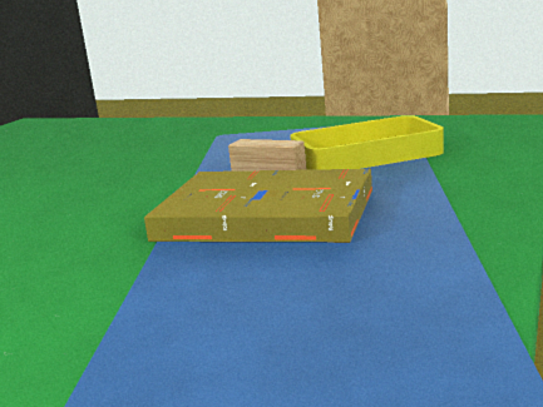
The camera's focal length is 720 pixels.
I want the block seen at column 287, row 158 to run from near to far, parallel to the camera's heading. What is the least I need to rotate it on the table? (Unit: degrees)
About 61 degrees.
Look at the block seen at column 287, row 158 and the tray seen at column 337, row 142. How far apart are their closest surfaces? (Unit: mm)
About 5 millimetres.
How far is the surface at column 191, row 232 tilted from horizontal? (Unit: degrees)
About 90 degrees.
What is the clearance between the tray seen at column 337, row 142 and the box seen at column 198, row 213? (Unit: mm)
About 52 millimetres.
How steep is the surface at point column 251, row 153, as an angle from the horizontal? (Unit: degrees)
About 89 degrees.
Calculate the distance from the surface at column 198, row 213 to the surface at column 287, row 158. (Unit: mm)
About 147 millimetres.
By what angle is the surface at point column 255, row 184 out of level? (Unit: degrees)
About 0 degrees.
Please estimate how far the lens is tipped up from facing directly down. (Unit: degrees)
About 72 degrees.
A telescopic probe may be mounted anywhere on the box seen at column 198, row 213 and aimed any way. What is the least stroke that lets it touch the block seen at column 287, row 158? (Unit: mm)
About 30 millimetres.
